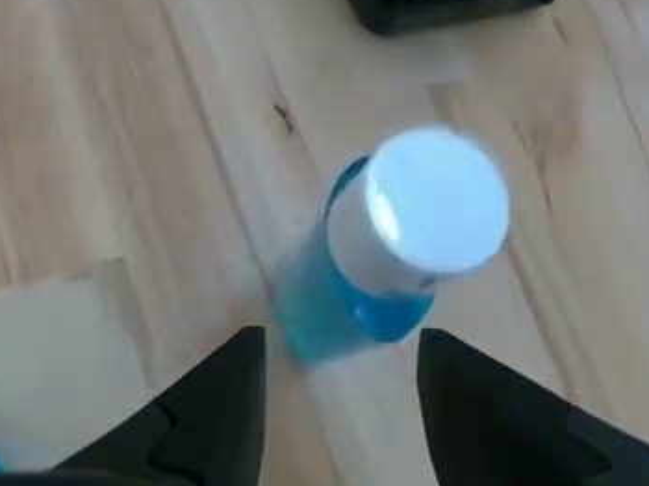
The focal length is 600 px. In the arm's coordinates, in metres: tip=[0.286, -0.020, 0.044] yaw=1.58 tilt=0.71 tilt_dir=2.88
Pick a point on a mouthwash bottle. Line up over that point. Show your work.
Mouthwash bottle: pixel (410, 229)
Spot straight below the gripper: (343, 351)
Error right in the image ≈ -0.001 m
Error up in the image ≈ 0.012 m
Image right, in the arm's axes = (cos(yaw), sin(yaw)) = (cos(1.58), sin(1.58)) = (-0.009, 1.000)
Image up, in the arm's axes = (-sin(yaw), cos(yaw)) = (-1.000, -0.009)
Move = error right × image right + error up × image up = -0.001 × (-0.009, 1.000) + 0.012 × (-1.000, -0.009) = (-0.012, -0.001) m
Goal = tip + move = (0.286, -0.020) + (-0.012, -0.001) = (0.274, -0.021) m
Length of the move = √((-0.012)² + (-0.001)²) = 0.012 m
Already lined up (within 0.02 m)? 0.012 < 0.02, so yes
